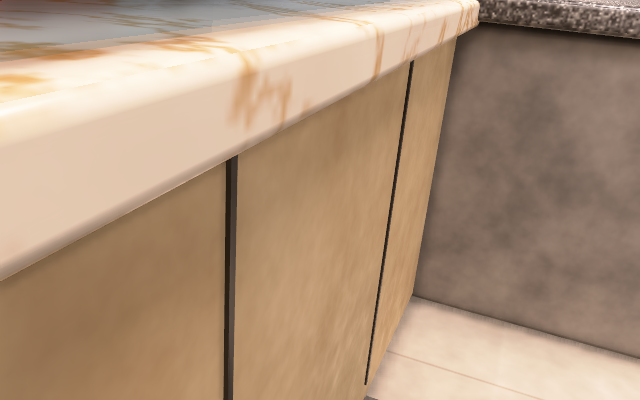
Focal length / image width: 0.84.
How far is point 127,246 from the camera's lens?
33.9 centimetres

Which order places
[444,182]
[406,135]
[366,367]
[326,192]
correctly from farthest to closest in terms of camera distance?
[444,182], [366,367], [406,135], [326,192]

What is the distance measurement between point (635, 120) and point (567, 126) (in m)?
0.16

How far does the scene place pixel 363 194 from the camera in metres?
0.87

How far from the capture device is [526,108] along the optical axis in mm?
1450

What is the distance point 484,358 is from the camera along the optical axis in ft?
5.02

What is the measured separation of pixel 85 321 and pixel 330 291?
524mm

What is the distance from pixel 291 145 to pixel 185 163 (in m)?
0.27

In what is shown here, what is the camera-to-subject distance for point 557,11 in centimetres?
130.1

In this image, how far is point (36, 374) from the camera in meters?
0.29

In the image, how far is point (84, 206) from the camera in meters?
0.23

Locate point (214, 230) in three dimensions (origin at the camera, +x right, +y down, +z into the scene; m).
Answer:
(-0.085, 0.025, 0.439)

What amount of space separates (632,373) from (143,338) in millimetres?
1569

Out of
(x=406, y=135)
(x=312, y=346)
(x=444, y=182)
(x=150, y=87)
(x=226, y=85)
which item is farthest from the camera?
(x=444, y=182)

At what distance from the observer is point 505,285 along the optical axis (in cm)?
164.5

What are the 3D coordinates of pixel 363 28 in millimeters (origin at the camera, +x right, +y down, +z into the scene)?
(43, -171, 541)

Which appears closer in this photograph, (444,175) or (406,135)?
(406,135)

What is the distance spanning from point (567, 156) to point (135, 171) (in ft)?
4.65

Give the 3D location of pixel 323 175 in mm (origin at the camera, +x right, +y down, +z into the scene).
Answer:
(4, -30, 665)

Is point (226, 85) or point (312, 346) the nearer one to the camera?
point (226, 85)

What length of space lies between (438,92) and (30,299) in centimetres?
122.2

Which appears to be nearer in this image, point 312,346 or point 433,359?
point 312,346

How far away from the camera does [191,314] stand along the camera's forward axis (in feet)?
1.42
